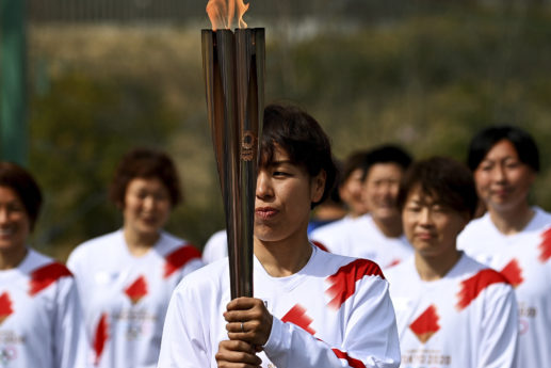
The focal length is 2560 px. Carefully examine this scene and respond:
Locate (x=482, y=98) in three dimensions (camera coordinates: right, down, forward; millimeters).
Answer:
(2333, -962, 28829)

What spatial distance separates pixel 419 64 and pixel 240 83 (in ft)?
73.1

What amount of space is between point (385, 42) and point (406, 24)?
606 mm

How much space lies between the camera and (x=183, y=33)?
18.9 m

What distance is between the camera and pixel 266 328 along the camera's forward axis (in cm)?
526

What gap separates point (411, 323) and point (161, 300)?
7.33 ft

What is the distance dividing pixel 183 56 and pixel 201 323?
44.3 feet

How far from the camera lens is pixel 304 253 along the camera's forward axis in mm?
6147

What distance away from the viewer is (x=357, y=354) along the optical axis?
231 inches

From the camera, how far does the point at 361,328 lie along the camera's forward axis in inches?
235

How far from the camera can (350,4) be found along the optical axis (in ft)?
80.8

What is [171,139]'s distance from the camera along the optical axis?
18568 mm

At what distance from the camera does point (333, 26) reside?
77.4ft

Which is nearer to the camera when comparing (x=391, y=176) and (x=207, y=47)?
(x=207, y=47)

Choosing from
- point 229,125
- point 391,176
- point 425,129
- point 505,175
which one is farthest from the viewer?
point 425,129

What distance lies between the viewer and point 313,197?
6.16 metres

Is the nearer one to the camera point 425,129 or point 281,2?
point 281,2

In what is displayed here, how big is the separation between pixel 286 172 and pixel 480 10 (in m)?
26.7

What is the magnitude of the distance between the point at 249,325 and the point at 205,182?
1333cm

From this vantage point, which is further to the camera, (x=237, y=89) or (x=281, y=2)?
(x=281, y=2)

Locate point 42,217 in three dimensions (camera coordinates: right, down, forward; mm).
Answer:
(-1404, 199, 15419)

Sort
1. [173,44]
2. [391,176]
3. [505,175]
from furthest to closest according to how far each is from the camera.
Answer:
[173,44] → [391,176] → [505,175]

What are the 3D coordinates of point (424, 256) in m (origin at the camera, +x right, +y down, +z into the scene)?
(0.52, 0.25, 8.84)
